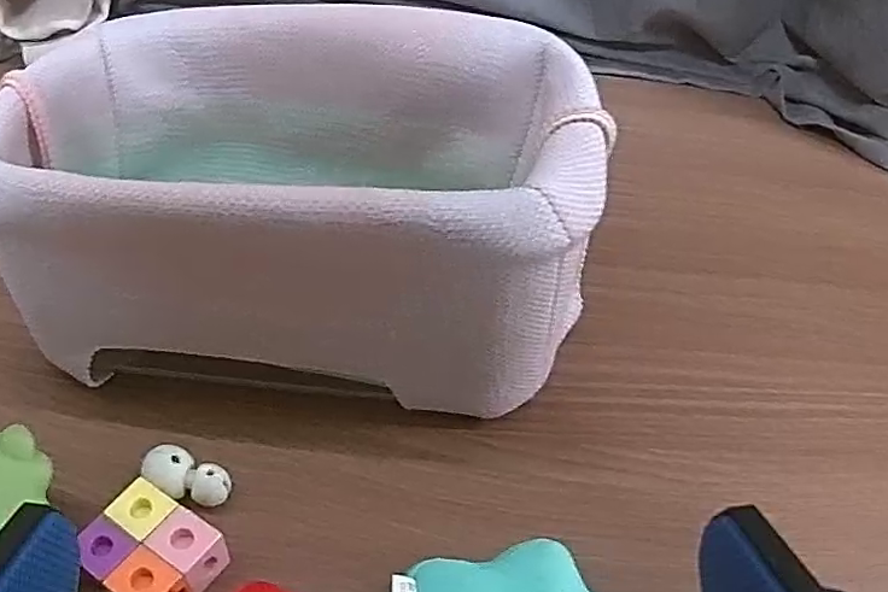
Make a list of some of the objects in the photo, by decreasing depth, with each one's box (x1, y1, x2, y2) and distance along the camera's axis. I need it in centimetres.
small white ball: [188, 463, 233, 508], 25.0 cm
small white ball: [140, 442, 195, 499], 24.8 cm
colorful toy block: [104, 477, 177, 543], 23.7 cm
colorful toy block: [77, 517, 136, 582], 22.4 cm

